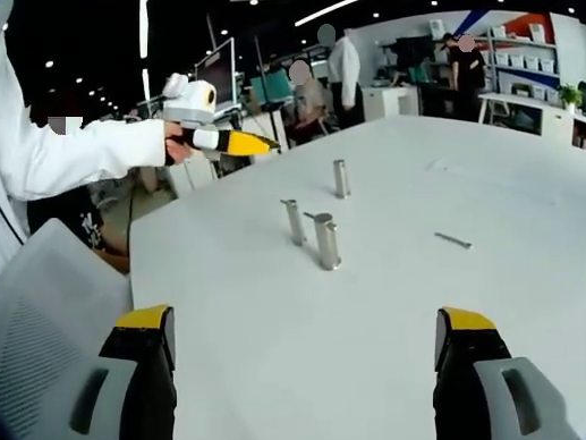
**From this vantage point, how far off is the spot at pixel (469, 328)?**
About 7.0 cm.

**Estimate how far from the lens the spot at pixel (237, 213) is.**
About 44.0 cm.

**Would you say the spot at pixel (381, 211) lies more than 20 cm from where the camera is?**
Yes.

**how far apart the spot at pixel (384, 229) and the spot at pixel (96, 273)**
About 42.2 cm.

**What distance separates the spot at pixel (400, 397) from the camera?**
About 12.8 cm.

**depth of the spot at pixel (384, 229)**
About 30.8 cm.

